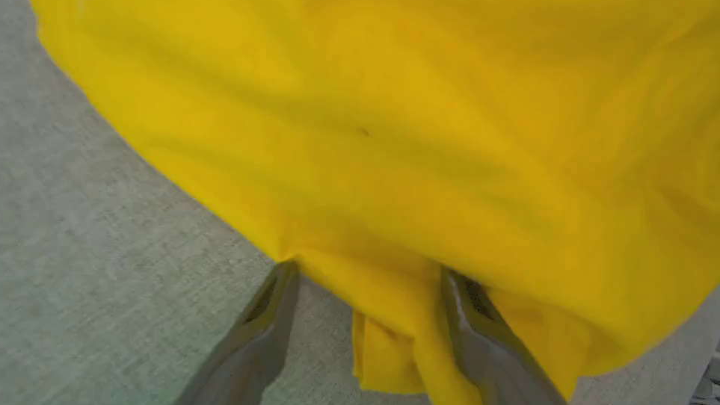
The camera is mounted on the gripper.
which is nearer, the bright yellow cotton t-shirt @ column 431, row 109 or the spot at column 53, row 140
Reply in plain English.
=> The bright yellow cotton t-shirt @ column 431, row 109 is closest.
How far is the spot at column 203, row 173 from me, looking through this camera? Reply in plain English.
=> I'd say 4.1 in.
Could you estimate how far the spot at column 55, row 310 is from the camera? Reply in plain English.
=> It's roughly 3.7 in from the lens.
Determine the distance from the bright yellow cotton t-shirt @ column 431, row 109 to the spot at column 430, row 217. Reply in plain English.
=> 1.0 in or so.
